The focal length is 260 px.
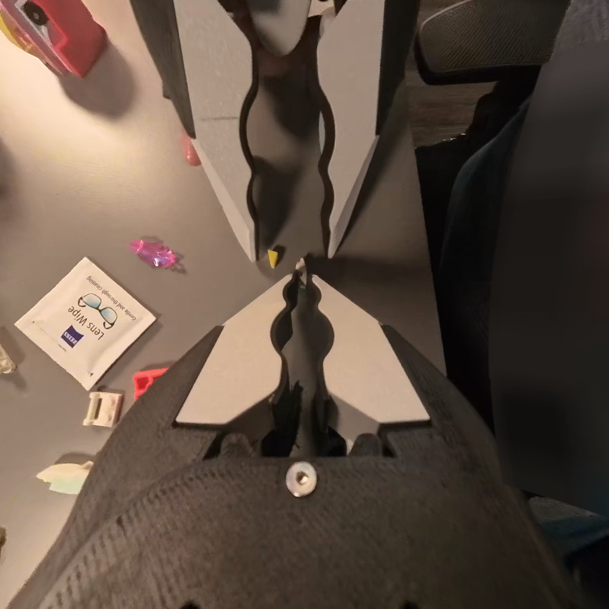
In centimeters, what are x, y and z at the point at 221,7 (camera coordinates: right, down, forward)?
(-2.8, -10.0, 8.6)

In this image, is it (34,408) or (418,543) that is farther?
(34,408)

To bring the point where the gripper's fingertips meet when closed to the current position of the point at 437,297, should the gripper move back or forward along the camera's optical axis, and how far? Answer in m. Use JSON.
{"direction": "forward", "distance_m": 0.093}

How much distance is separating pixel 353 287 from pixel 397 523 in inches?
4.85

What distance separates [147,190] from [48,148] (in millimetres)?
63

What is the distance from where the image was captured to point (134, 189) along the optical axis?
154 millimetres

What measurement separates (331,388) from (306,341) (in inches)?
3.09

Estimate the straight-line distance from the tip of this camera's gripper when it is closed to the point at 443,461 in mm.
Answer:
112

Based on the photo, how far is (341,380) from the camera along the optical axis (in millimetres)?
75

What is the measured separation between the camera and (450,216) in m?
0.245

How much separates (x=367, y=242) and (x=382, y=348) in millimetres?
93

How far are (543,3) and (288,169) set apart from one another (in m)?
0.362

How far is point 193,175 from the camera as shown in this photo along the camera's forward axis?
0.517 ft

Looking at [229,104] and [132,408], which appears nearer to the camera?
[132,408]

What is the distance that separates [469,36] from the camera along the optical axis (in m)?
0.265

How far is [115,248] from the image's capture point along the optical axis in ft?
0.488

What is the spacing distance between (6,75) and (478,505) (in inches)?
11.77

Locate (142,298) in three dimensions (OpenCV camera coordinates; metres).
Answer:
(-0.093, -0.004, 0.147)

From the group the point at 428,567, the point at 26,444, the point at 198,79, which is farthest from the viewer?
the point at 26,444

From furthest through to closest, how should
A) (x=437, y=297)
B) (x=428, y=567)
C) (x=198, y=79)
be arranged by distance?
(x=437, y=297), (x=198, y=79), (x=428, y=567)

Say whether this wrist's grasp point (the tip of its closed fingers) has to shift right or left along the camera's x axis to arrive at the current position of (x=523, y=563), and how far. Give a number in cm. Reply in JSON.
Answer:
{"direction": "right", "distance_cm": 3.4}

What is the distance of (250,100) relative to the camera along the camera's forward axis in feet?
0.355

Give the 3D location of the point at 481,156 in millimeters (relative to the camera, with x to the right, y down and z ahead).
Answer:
(164, -137, 236)

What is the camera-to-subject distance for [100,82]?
16.0cm

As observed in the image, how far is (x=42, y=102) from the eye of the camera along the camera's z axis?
0.510ft

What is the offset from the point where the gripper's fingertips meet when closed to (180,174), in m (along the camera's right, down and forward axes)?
(-0.077, -0.065, 0.005)

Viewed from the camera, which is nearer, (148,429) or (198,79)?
(148,429)
